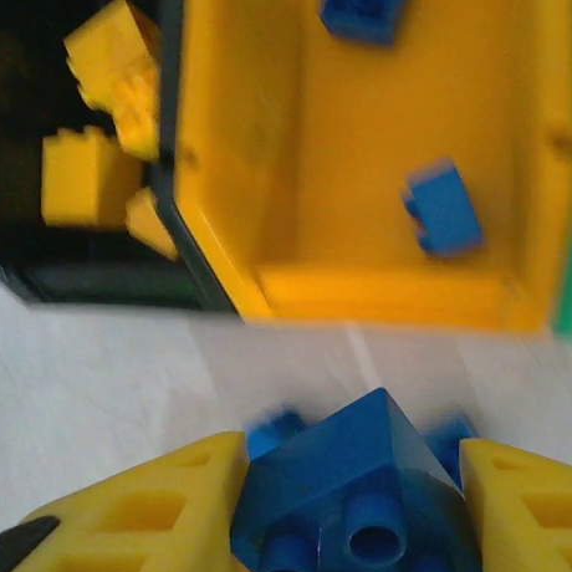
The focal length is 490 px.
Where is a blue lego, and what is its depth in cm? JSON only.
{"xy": [352, 498], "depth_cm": 7.1}
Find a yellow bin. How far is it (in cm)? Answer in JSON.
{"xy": [306, 127], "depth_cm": 22.9}
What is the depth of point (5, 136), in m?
0.219
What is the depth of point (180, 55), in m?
0.163
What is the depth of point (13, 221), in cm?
22.3
